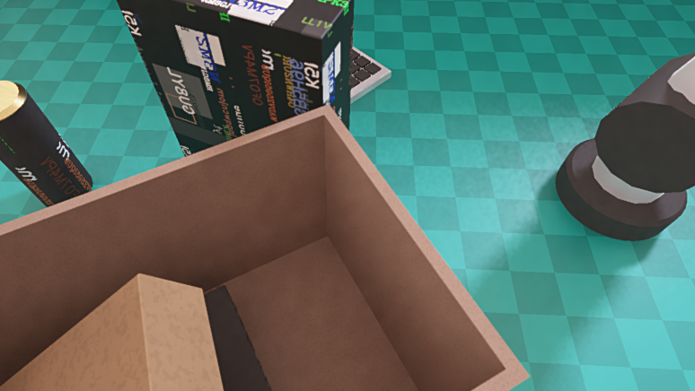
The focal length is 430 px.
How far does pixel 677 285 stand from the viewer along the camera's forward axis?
41.5cm

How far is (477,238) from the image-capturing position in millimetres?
438

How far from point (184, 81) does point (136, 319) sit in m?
0.203

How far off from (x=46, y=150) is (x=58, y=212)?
0.184 m

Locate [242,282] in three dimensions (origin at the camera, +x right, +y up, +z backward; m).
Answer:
(-0.097, -0.080, -0.402)

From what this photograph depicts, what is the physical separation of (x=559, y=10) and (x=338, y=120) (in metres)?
0.549

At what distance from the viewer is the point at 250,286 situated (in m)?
0.399

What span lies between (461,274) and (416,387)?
0.113m

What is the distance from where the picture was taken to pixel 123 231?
28.3cm

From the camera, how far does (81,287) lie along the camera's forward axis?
304 millimetres

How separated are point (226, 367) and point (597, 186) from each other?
1.236 ft

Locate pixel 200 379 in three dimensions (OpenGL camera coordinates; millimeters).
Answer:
(-78, -98, -230)

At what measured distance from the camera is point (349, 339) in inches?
14.75

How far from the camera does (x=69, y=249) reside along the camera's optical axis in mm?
271

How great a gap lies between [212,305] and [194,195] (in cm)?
10.5

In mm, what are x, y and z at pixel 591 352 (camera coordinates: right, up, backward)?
(205, -133, -378)

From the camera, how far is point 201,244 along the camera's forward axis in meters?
0.337

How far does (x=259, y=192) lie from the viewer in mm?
324
